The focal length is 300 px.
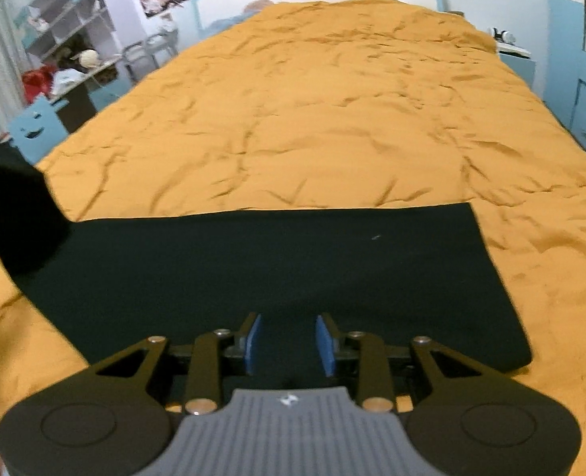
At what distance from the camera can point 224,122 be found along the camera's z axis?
0.610 m

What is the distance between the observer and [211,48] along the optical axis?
3.681 feet

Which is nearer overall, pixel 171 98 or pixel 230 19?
pixel 171 98

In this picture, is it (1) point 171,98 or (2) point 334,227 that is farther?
(1) point 171,98

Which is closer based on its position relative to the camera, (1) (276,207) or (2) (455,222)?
(2) (455,222)

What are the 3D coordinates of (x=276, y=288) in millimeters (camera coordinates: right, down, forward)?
(-14, 44, 262)

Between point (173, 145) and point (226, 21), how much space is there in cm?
118.3

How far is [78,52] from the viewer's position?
5.932 feet

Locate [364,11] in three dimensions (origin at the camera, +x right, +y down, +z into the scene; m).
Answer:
(0.321, -1.017, 1.039)

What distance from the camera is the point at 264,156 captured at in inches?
18.07

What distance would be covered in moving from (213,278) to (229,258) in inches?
1.14

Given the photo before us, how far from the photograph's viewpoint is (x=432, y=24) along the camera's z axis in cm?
91.0

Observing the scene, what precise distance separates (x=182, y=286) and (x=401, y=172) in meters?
0.291

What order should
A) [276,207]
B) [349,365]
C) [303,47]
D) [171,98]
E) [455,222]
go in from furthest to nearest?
[303,47], [171,98], [276,207], [455,222], [349,365]

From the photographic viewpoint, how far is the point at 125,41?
5.214 ft

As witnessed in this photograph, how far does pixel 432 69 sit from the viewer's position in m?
0.651

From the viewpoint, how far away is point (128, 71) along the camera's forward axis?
1.576 metres

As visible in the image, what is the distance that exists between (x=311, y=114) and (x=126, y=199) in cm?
36.7

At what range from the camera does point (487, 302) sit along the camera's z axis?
0.200m

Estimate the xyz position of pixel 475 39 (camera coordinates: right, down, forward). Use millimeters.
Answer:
(722, -798, 838)

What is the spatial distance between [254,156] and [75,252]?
329mm

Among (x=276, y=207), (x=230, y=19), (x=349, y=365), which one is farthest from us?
(x=230, y=19)

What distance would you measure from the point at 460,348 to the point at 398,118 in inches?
15.67
